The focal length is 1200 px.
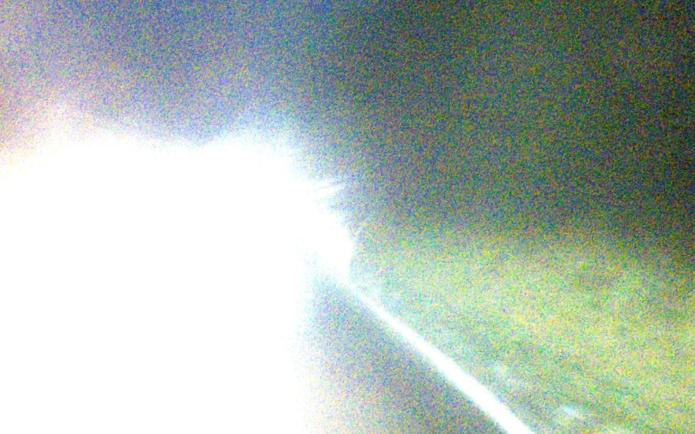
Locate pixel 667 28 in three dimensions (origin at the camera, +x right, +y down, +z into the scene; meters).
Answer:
(5.55, -3.12, 20.91)

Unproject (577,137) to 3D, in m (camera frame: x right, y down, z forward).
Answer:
(5.30, -1.74, 27.64)

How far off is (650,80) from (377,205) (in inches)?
1512

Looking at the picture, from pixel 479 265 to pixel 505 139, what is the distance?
507cm

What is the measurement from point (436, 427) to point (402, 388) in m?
1.88

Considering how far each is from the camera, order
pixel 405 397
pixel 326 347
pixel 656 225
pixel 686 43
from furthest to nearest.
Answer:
pixel 686 43, pixel 656 225, pixel 326 347, pixel 405 397

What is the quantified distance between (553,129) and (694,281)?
14.2 m

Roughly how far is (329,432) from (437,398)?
7.10 feet

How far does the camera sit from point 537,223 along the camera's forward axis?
23502 mm

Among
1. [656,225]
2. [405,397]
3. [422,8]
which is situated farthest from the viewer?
[422,8]

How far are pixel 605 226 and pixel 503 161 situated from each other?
1481 cm

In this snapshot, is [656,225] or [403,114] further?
[403,114]

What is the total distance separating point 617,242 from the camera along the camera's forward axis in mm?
18599

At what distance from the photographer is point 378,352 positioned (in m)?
13.4

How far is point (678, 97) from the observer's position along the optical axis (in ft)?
68.8

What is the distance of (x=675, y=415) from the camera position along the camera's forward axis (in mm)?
9487

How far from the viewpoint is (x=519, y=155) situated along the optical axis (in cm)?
2968

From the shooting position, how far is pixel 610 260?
59.0 feet

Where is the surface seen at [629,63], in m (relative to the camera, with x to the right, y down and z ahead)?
(4.79, -2.49, 20.46)

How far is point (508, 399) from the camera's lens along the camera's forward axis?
10187 millimetres

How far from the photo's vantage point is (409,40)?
6259 centimetres

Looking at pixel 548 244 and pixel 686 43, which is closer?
pixel 686 43
